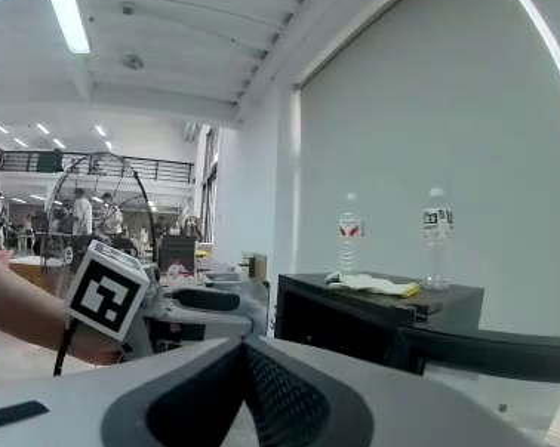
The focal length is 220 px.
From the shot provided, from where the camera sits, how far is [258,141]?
2.36 meters

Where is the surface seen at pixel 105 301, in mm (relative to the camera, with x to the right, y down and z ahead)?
(-144, 66, 146)

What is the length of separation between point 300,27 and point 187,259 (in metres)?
3.02

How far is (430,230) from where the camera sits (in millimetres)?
466

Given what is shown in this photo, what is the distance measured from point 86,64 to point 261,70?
6.711ft

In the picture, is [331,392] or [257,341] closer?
[331,392]

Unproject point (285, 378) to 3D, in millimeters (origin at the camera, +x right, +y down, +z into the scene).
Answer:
(4, 63, 80)

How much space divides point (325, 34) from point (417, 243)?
1663 mm

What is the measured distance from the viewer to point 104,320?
0.14 meters

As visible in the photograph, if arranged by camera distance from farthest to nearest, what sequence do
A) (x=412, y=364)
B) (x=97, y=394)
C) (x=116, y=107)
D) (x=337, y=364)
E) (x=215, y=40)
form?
(x=116, y=107) → (x=215, y=40) → (x=412, y=364) → (x=337, y=364) → (x=97, y=394)

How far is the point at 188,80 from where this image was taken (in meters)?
2.35

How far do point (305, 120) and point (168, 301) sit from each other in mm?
2076

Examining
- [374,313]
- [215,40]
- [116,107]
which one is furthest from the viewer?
[116,107]

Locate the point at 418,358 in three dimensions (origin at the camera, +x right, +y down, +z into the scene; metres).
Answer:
(0.170, 0.158, 0.224)

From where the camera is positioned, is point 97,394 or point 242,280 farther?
point 242,280

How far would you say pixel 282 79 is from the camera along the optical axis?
2.06 meters

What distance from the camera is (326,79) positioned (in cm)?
171.4

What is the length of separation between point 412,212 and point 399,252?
0.706 ft

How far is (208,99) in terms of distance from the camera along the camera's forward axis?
2.78m

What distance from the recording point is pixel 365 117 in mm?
1364

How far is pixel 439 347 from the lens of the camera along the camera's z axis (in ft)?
0.68

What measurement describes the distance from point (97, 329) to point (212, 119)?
3.18 meters

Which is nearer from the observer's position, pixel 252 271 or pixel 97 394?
pixel 97 394
